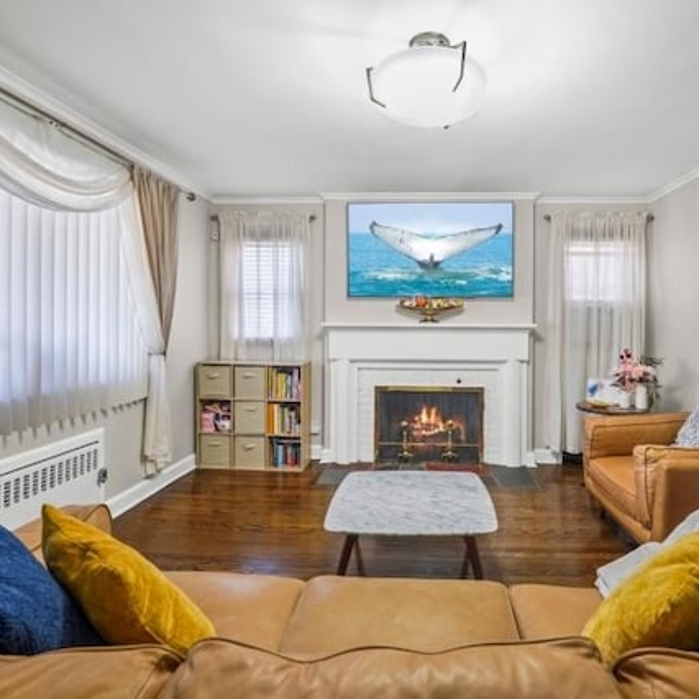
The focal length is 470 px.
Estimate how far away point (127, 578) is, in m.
0.892
